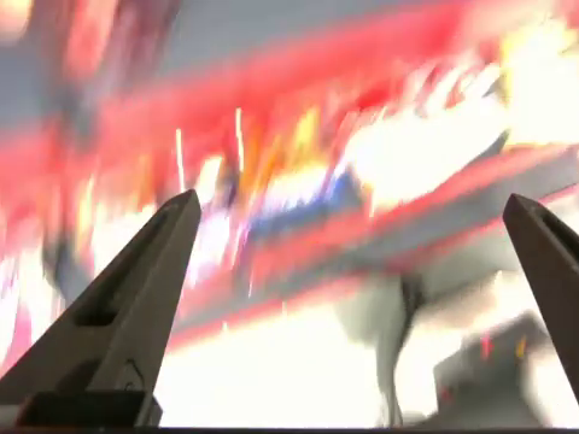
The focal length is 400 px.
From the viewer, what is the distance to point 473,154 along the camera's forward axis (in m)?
0.614

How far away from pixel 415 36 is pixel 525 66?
51.5 centimetres

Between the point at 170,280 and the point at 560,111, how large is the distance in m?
0.705

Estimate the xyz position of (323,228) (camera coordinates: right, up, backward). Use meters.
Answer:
(0.054, -0.019, -0.614)

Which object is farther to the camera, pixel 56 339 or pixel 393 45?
pixel 393 45

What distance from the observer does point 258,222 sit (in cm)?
61.3

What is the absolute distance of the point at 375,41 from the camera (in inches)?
9.24

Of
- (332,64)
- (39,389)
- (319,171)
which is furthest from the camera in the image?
(319,171)

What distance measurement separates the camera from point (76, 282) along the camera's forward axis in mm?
629

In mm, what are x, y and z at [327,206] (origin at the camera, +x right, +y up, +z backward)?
(60, 15, -611)

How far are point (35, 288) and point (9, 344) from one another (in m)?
0.105

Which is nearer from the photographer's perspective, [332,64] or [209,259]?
[332,64]

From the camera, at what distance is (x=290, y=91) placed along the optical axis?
0.805 ft

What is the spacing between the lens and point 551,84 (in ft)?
2.002

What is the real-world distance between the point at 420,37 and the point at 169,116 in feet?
0.524

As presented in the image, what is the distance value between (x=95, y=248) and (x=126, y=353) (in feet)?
1.997

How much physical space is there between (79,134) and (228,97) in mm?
87

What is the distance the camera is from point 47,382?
0.227 ft

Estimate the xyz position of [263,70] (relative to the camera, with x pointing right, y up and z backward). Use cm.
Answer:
(-1.5, 8.5, -23.2)

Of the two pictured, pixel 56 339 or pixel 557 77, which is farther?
pixel 557 77

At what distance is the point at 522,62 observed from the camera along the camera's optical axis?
2.058 feet

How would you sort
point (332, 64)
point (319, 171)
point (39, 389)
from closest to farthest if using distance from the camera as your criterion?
point (39, 389) < point (332, 64) < point (319, 171)

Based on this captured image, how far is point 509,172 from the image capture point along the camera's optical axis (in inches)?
25.47
